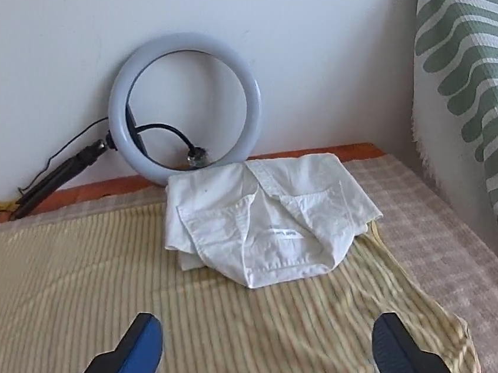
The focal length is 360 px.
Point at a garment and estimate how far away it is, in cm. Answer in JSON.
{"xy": [269, 220], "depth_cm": 43.6}
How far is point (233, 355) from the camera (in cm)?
31.5
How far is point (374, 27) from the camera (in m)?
0.557
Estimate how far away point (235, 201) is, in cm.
46.6
